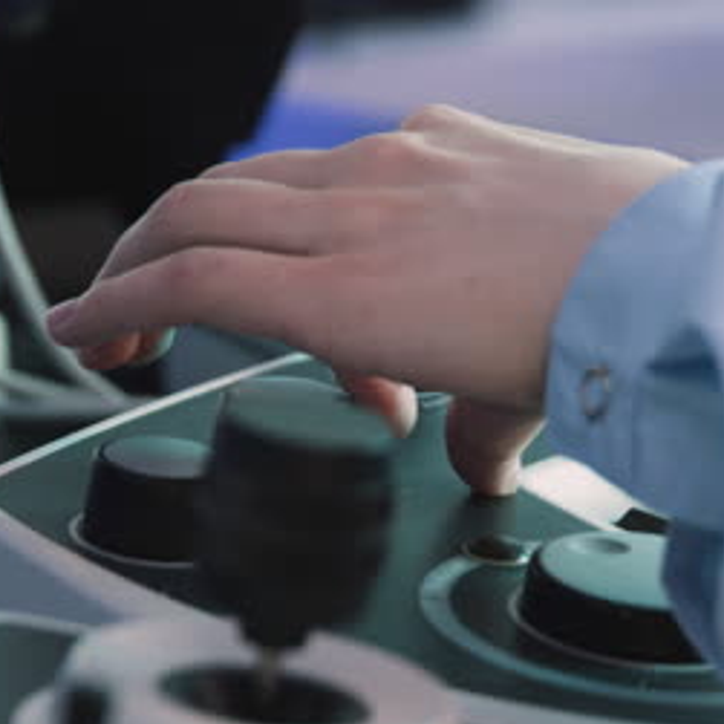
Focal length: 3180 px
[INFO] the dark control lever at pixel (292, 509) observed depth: 0.670m
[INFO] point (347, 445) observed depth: 0.672m
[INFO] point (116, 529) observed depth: 0.878m
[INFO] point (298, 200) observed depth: 0.888m
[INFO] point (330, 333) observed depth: 0.854m
